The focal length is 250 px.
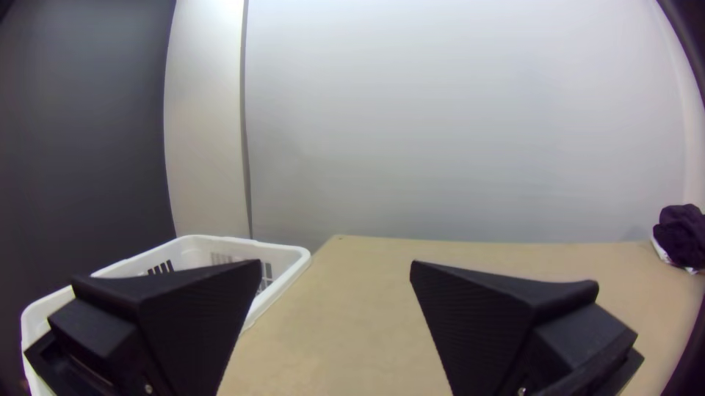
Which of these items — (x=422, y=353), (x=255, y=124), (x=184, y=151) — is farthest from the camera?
(x=184, y=151)

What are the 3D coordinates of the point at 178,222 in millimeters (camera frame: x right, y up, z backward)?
(-749, -96, -1052)

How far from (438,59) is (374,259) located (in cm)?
52.2

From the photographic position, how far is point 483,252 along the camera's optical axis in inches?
14.80

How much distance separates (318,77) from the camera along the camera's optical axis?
0.656 meters

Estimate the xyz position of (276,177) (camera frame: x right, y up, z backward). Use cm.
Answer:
(-18.5, 7.9, -78.9)

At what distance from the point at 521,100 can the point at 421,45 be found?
0.301 m

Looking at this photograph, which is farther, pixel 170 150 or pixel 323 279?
pixel 170 150

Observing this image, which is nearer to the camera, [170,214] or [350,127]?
[350,127]

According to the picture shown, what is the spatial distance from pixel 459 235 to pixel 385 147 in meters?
0.312

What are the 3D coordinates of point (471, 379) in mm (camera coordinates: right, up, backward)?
(43, -56, -57)

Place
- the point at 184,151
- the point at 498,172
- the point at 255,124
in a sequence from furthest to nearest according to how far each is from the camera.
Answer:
the point at 184,151 → the point at 255,124 → the point at 498,172

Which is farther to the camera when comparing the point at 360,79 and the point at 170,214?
the point at 170,214

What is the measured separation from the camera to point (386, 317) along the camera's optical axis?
0.251 meters

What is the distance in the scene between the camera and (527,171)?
1.719 feet

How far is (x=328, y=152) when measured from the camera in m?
0.706

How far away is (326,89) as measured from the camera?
2.161 feet

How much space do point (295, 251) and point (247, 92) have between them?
604 millimetres

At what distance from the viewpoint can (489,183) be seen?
22.54 inches

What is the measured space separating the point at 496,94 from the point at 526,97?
0.292 feet

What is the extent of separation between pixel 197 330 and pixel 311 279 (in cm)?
28.1

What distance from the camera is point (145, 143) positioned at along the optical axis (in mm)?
877

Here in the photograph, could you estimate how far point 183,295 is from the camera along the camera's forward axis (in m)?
0.054
